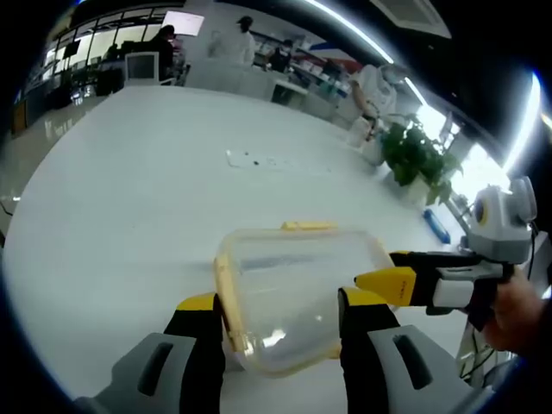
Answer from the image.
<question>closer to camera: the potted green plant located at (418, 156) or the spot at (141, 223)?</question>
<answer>The spot at (141, 223) is the nearer one.</answer>
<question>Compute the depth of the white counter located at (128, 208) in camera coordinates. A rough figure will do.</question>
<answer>Somewhere near 7 inches.</answer>
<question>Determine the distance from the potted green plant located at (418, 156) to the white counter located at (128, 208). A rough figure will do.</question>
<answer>~29 inches</answer>
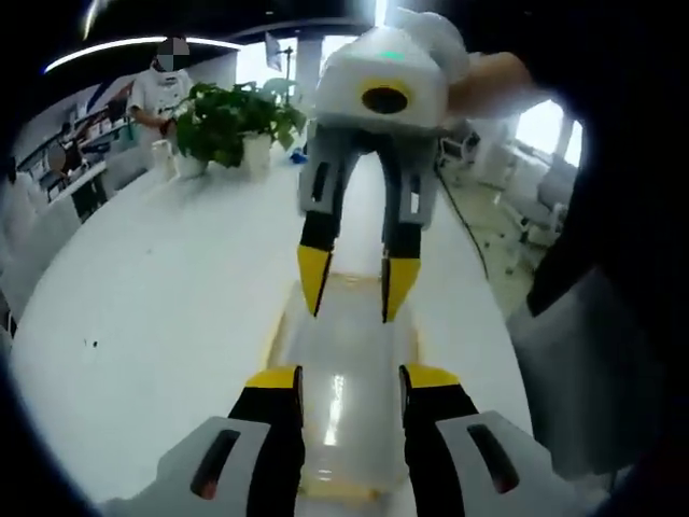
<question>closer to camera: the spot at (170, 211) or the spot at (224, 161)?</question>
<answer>The spot at (170, 211) is the nearer one.</answer>
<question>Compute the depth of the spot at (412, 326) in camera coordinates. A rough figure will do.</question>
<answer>Somewhere near 10 inches.</answer>
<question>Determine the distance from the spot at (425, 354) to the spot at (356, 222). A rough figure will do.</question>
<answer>~10 inches</answer>
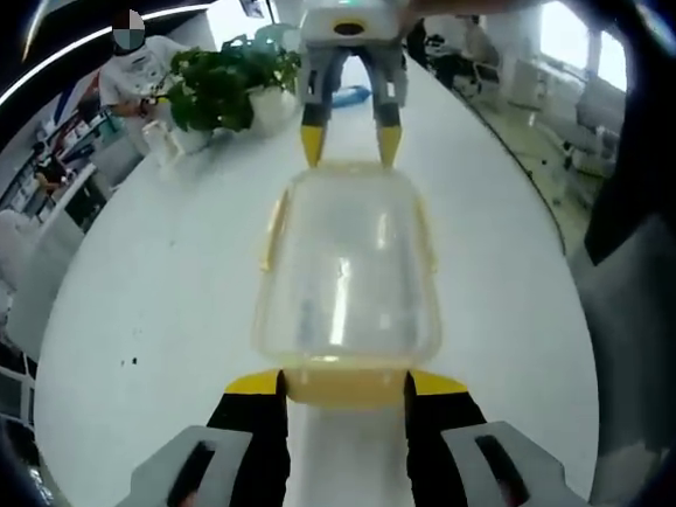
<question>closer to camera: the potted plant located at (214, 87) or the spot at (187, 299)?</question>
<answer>The spot at (187, 299) is the nearer one.</answer>
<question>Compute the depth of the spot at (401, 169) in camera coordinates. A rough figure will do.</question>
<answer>Somewhere near 15 inches.</answer>
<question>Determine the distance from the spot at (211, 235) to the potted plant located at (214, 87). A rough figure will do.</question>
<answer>~13 inches</answer>
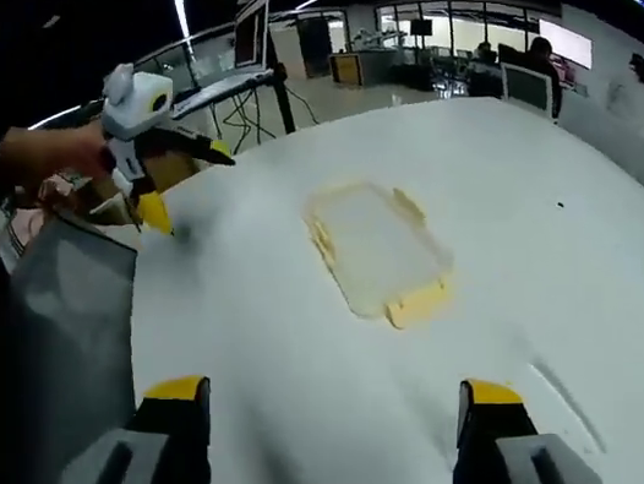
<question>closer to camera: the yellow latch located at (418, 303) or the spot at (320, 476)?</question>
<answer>The spot at (320, 476) is the nearer one.</answer>
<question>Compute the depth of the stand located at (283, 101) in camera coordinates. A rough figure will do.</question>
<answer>Somewhere near 30 inches.</answer>
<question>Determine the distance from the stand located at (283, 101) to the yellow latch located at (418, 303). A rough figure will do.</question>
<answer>~31 inches</answer>
